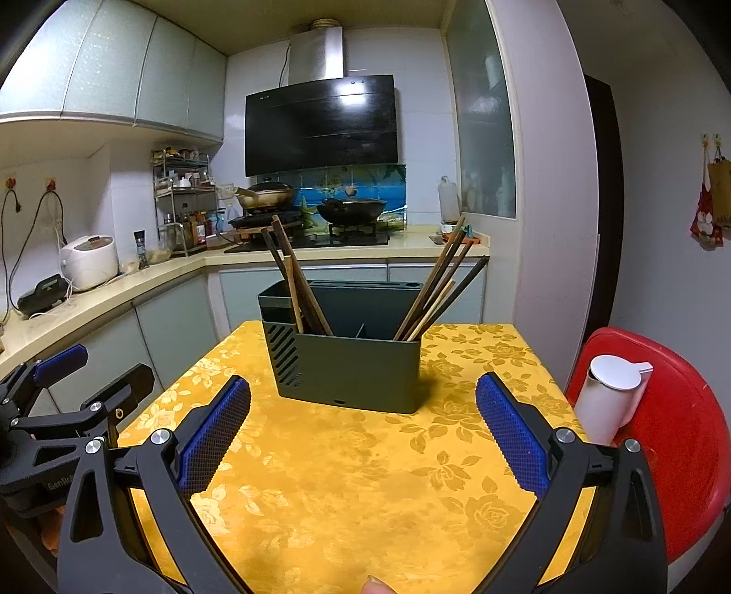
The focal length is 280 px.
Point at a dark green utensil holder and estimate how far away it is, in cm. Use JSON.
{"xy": [356, 368], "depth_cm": 34.8}
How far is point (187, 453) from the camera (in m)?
0.06
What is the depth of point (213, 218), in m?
1.45
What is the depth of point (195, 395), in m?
0.39
